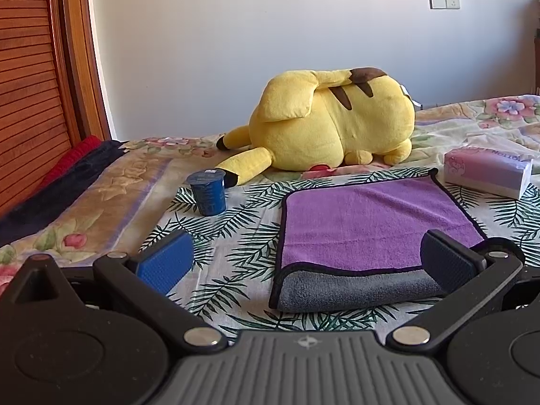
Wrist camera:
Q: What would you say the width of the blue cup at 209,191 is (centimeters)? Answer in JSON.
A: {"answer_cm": 5.5}
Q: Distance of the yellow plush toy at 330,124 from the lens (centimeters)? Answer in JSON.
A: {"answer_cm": 78.0}
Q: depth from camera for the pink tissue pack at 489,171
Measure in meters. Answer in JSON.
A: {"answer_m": 0.551}
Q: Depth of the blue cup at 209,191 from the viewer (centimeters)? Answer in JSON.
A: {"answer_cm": 57.2}
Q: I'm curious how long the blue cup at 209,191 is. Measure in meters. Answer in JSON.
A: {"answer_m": 0.080}
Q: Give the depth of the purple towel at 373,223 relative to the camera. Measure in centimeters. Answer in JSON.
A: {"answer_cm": 51.3}
